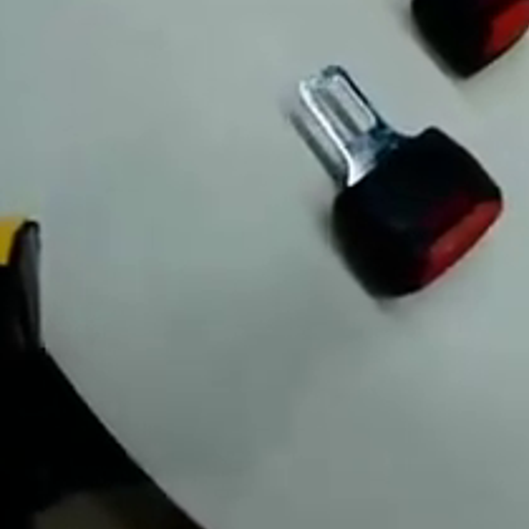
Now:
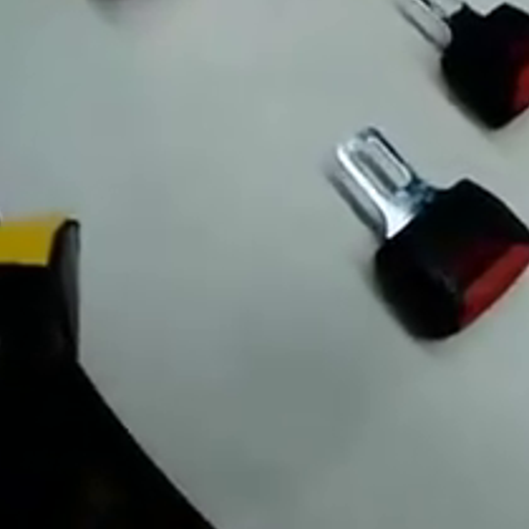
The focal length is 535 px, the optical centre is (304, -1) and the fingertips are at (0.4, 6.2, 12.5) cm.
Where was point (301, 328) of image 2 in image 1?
[254, 278]
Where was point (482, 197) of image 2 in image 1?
[450, 148]
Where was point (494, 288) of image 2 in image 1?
[459, 245]
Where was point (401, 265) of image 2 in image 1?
[361, 215]
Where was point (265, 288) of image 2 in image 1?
[218, 233]
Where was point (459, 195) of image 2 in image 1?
[426, 144]
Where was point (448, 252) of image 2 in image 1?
[412, 204]
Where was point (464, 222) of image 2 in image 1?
[431, 174]
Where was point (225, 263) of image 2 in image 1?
[177, 203]
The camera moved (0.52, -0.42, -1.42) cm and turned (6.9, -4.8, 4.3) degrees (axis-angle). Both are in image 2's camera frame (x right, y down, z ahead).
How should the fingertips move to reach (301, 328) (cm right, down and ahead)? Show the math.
In image 1: (254, 278)
Lens distortion: too large to triangulate
Depth by eye ≈ 16.5 cm
Right of the camera ≈ -0.1 cm
Down from the camera ≈ 11.7 cm
Offset = (right, down, depth) - fingertips = (-0.1, 11.7, 16.5) - (0.4, 6.2, 12.5) = (-0.5, 5.5, 4.0) cm
Between the fingers? no
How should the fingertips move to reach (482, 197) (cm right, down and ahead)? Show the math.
In image 1: (450, 148)
Lens distortion: too large to triangulate
Depth by eye ≈ 18.2 cm
Right of the camera ≈ 6.6 cm
Down from the camera ≈ 7.4 cm
Offset = (right, down, depth) - fingertips = (6.6, 7.4, 18.2) - (0.4, 6.2, 12.5) = (6.2, 1.2, 5.7) cm
Between the fingers? no
